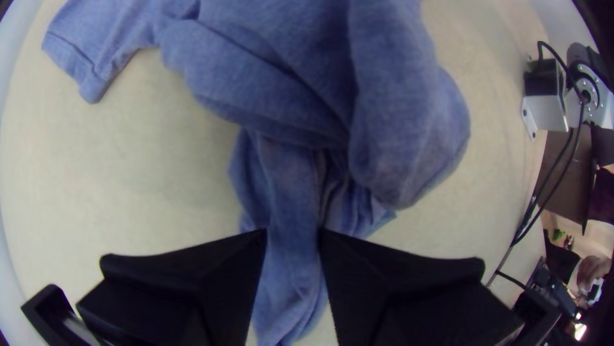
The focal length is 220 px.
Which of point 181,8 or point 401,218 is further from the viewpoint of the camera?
point 401,218

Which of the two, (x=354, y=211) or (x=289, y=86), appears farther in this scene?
(x=354, y=211)

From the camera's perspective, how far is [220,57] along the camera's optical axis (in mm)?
97

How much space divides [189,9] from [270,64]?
0.240ft

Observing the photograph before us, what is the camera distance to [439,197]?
0.454 feet

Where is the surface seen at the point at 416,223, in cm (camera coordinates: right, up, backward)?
(9.1, -3.4, -14.1)

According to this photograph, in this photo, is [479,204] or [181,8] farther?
[479,204]

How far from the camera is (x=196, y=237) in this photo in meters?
0.134

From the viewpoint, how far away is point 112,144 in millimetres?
118

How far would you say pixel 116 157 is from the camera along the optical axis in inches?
4.72

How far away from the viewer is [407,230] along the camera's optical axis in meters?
0.142

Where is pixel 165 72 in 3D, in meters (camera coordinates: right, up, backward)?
(-0.079, 0.066, -0.112)

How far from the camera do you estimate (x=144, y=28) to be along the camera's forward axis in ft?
0.322

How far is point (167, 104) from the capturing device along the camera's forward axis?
0.116 metres

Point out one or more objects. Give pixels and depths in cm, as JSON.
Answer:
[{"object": "t-shirt", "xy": [288, 186], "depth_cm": 11.4}]

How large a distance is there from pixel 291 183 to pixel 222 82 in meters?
0.063

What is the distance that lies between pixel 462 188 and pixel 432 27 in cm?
13.0

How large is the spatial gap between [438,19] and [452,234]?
179 millimetres
